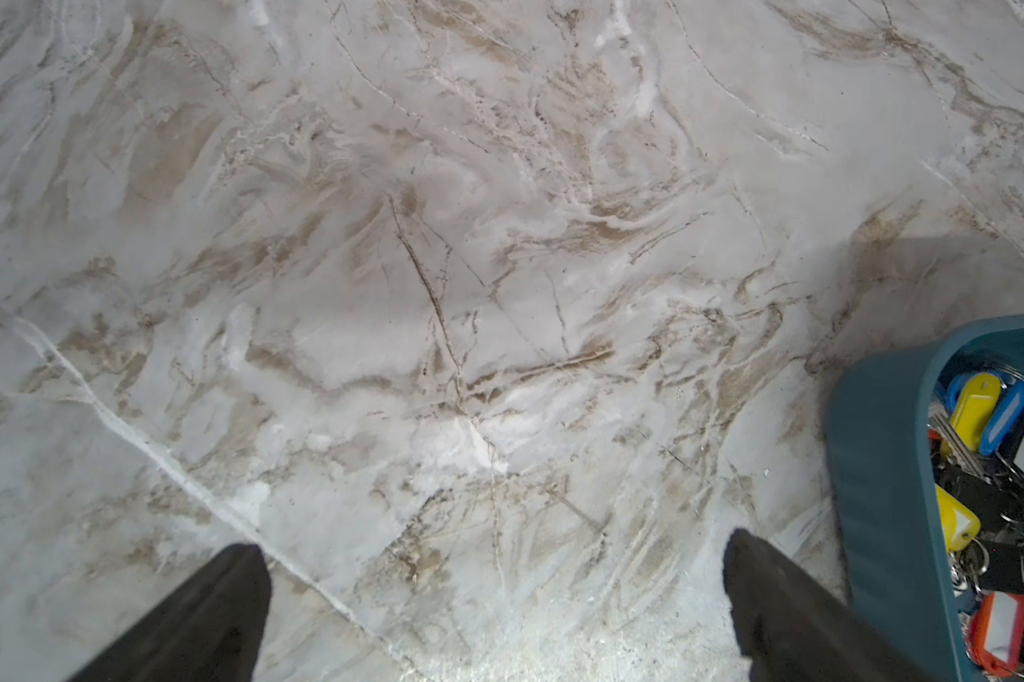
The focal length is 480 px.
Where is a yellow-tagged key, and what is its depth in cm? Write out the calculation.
Location: (982, 390)
Edges: (960, 438), (990, 373)
Apparent size = √((990 − 960)² + (438 − 373)²) = 72 px
Actual size ≈ 3.6 cm
Distance = focal length × actual size / apparent size = 480 × 3.6 / 72 = 24.0 cm
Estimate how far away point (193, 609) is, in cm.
7.6
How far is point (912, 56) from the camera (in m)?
0.303
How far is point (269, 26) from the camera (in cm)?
25.9
